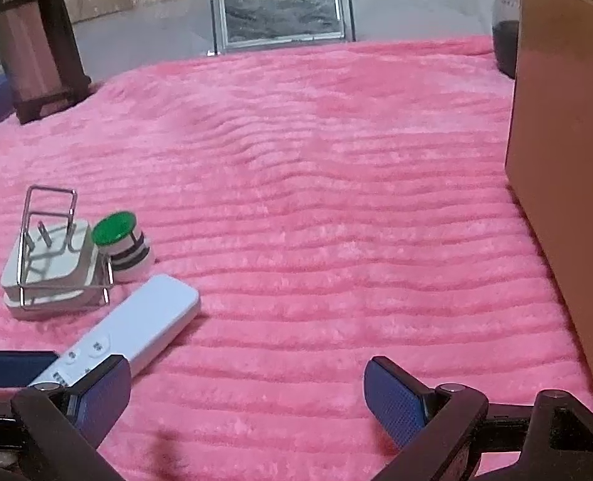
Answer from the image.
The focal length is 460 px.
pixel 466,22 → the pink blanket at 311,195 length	639 millimetres.
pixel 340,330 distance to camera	212 millimetres.
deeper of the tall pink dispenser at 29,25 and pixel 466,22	Pixel 466,22.
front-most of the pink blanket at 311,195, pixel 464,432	Pixel 464,432.
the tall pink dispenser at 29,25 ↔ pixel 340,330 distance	585 millimetres.
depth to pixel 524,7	211 millimetres.
